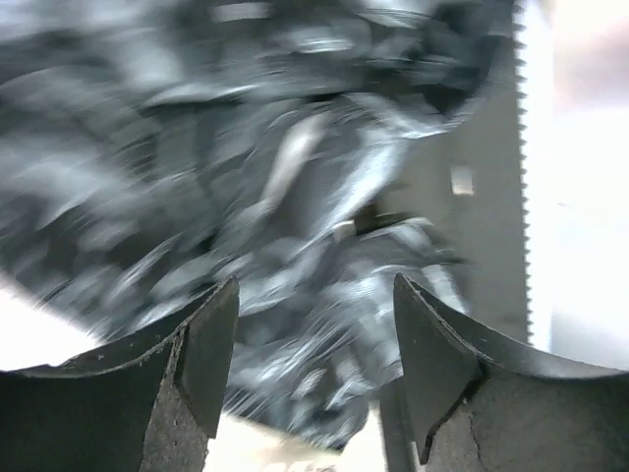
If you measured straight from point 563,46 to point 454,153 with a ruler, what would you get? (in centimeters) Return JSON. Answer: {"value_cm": 10.4}
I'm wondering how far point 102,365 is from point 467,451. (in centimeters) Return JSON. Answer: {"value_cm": 7.2}
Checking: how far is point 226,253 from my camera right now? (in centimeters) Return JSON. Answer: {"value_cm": 23.9}
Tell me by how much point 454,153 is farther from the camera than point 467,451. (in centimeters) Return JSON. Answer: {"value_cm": 20.3}
